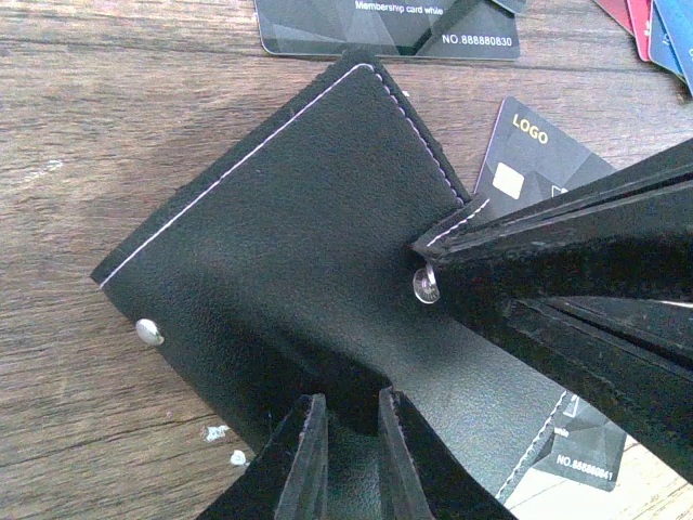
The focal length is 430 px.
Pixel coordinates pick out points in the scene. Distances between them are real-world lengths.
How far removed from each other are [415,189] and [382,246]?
15mm

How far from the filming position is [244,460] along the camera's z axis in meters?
0.100

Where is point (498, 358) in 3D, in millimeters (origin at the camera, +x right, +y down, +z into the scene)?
(36, 23, 103)

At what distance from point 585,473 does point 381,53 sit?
0.487 ft

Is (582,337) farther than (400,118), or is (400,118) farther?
(400,118)

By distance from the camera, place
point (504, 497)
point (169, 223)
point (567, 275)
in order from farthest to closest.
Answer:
point (504, 497), point (169, 223), point (567, 275)

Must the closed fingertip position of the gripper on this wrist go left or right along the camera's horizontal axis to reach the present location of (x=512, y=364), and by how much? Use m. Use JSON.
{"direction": "right", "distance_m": 0.039}

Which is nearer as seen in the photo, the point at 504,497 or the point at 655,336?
the point at 655,336

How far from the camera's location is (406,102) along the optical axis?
3.82 inches

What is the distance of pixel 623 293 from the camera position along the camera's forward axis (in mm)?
56

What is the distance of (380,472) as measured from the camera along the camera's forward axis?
0.094 meters

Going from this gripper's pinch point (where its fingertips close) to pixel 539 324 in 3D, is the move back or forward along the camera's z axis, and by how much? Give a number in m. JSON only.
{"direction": "back", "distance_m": 0.017}

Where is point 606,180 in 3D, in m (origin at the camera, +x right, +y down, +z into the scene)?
(0.042, -0.014, 0.069)

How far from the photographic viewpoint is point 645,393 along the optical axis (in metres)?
0.067

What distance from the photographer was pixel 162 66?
0.097m

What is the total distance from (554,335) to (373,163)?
5.1 cm

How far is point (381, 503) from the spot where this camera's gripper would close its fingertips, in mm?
21

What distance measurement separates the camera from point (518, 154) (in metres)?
0.136

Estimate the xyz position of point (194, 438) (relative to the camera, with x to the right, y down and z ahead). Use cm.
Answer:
(-3.6, 4.0, 9.6)

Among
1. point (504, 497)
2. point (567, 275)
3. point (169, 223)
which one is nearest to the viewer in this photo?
point (567, 275)

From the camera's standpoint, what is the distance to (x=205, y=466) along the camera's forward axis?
0.318 ft

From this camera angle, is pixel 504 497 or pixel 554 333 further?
pixel 504 497

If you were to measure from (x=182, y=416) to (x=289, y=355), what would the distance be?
0.030 meters

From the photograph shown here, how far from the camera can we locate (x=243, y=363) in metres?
0.088

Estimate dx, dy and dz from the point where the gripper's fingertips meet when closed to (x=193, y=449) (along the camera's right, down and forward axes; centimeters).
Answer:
(-3.7, 0.8, 0.1)

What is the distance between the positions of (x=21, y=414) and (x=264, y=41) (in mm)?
99

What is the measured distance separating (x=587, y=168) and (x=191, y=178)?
0.130 meters
